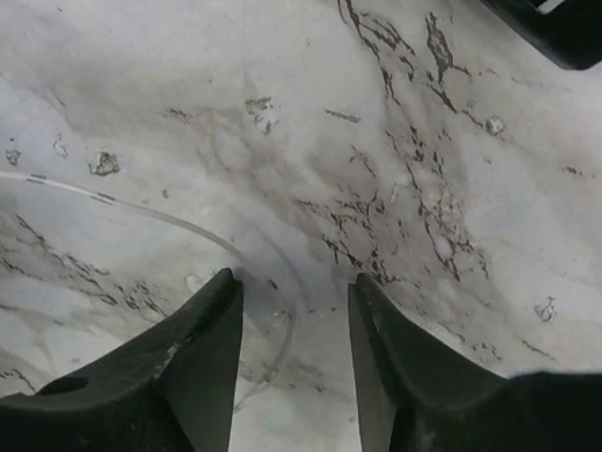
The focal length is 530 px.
Query: Which one's nearer, the surface at (463,189) or the surface at (198,378)?
Result: The surface at (198,378) is closer to the camera.
Query: How far back from the lens is the surface at (79,8) in mm?
Result: Roughly 132 millimeters from the viewpoint.
Query: The surface at (420,236) is how far from the camera in mm?
Result: Close to 147 millimeters.
Query: For this image, determine the depth of the surface at (259,126). Give it in mm.
Result: Close to 140 millimeters.
Query: Depth estimate for the surface at (551,167), please. Give it in mm.
Result: 139 millimeters from the camera.
Query: Distance from the surface at (551,167) to the surface at (420,236) in mm?
Result: Estimated: 39 millimeters.
Query: How far are the surface at (463,189) and the surface at (461,50) from each other in mm?
Result: Just about 36 millimeters.
